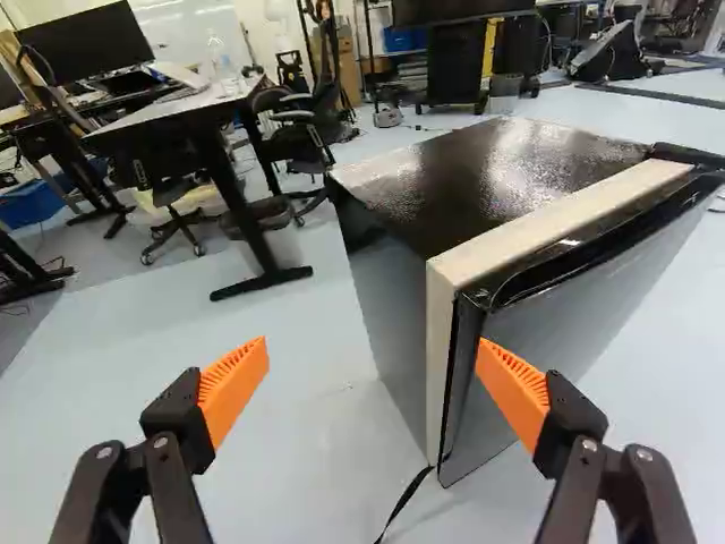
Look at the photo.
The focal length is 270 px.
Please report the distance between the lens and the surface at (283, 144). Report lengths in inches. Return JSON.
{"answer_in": 65.4}
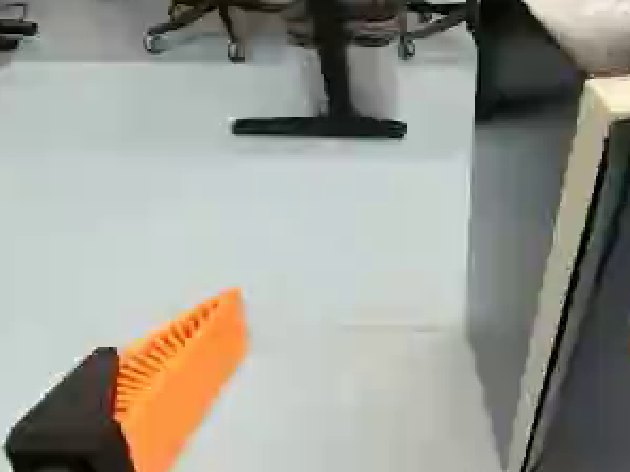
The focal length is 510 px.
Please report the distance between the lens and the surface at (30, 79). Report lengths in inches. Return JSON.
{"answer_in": 91.8}
